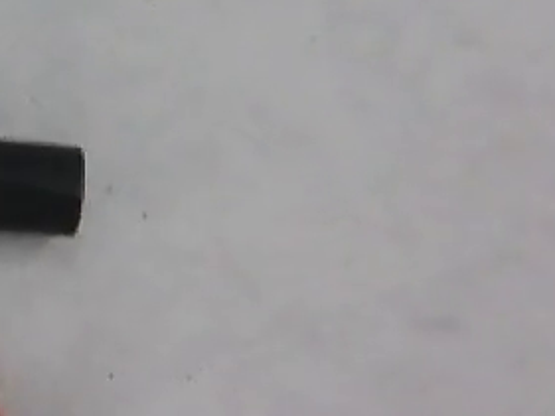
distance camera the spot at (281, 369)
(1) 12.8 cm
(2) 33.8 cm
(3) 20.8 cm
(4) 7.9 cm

(3) 20.8 cm

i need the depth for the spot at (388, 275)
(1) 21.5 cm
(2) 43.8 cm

(1) 21.5 cm

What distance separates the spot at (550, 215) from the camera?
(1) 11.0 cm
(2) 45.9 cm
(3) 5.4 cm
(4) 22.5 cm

(4) 22.5 cm

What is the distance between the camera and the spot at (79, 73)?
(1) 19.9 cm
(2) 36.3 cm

(1) 19.9 cm

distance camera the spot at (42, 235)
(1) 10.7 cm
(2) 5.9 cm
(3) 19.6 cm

(3) 19.6 cm

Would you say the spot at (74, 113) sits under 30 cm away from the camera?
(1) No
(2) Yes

(2) Yes

